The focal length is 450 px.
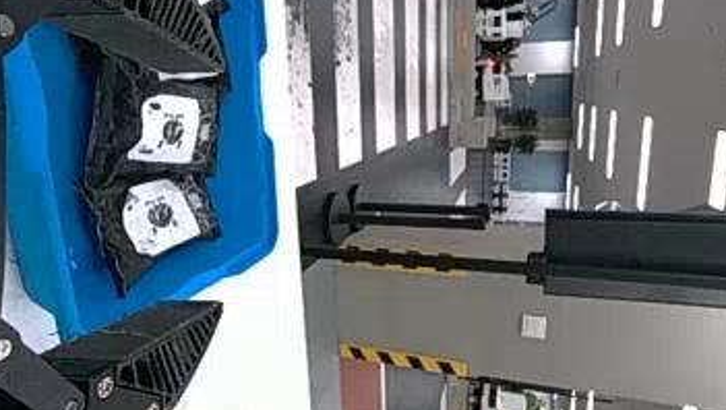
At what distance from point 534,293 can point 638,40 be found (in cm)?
576.1

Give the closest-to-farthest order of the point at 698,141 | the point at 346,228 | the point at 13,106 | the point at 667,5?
1. the point at 13,106
2. the point at 346,228
3. the point at 698,141
4. the point at 667,5

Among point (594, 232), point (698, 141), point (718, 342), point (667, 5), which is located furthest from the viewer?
point (667, 5)

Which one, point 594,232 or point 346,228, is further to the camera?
point 346,228

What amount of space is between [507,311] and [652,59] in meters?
4.989

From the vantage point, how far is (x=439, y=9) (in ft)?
17.695

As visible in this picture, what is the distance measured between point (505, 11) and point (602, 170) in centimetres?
364.9

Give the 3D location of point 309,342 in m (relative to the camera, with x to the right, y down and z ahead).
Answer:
(-0.289, 0.746, 2.472)

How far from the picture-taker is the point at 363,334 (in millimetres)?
2780

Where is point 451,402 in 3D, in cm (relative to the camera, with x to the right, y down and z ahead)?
(154.2, 341.2, 778.4)

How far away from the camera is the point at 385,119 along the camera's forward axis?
3.554 metres

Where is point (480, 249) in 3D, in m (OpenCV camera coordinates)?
(0.697, 0.262, 2.629)

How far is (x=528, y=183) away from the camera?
12065 millimetres

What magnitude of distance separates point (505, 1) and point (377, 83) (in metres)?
6.710

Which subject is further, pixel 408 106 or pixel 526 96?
pixel 526 96

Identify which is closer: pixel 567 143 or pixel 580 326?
pixel 580 326

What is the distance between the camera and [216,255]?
421mm

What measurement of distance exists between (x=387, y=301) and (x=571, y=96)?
10.633m

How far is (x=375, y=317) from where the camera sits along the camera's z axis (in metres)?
2.730

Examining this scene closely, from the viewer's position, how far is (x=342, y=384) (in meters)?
2.968

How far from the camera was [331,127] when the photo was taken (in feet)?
8.573

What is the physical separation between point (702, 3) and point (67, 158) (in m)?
5.509

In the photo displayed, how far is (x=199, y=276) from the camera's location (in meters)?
0.381
